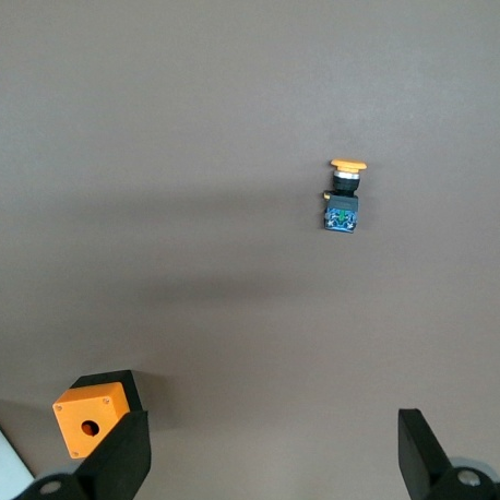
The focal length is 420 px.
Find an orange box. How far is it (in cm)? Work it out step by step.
Position in the image: (88, 409)
Endpoints: (60, 429), (128, 405)
Apparent size = √((128 - 60)² + (429 - 405)²) = 72 px
Actual size ≈ 8.1 cm
Distance = focal length · actual size / apparent size = 420 · 8.1 / 72 = 47.2 cm
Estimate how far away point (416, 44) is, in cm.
44.0
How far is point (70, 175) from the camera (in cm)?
48.0
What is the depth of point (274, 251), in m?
0.50
